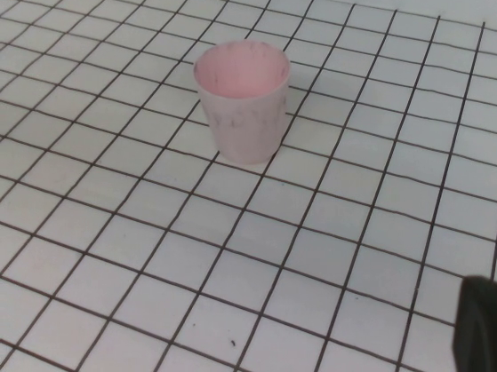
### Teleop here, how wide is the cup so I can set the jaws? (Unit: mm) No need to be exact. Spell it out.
Seventy millimetres.

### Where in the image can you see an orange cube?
Not found.

